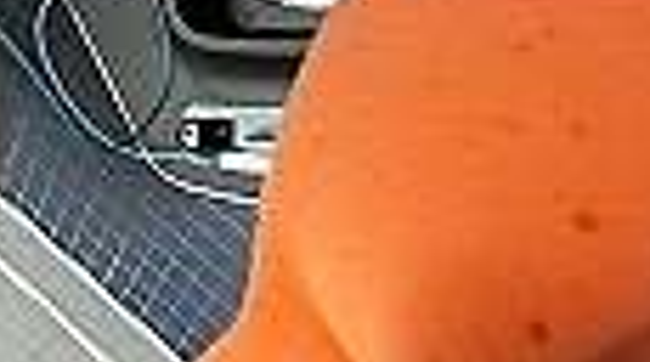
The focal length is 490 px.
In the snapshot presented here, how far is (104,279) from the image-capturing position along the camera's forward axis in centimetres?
102.8

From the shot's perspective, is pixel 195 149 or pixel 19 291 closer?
pixel 195 149

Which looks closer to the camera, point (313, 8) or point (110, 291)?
point (313, 8)

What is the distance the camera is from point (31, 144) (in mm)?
997

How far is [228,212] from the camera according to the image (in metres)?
0.855

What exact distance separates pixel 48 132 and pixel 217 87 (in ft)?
2.278

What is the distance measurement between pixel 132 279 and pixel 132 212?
0.493ft

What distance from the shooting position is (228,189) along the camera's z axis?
1.448ft

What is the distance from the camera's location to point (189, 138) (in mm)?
447

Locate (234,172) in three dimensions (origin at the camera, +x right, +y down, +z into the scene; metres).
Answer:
(-0.079, -0.007, 0.433)

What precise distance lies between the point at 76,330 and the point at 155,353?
0.156 m

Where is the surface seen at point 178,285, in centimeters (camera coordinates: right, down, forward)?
(-27.9, 19.9, 94.4)

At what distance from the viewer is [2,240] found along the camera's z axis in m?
1.024

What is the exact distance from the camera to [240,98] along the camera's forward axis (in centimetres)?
42.7

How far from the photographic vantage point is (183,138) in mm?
450

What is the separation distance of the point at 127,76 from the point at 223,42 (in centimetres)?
12.9
